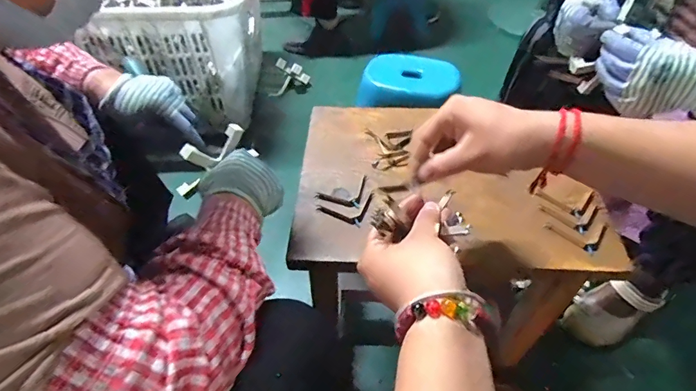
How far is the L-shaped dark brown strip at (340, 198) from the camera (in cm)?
54.6
